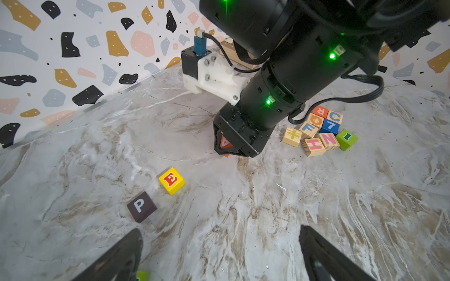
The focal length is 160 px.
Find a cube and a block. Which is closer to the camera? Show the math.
Cube: at (311, 144), depth ≈ 29.6 cm
Block: at (172, 182), depth ≈ 24.5 cm
Comparison: 24.5 < 29.6
Answer: block
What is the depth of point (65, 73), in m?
0.319
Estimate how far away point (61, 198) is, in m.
0.246
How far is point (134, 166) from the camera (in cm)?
27.9
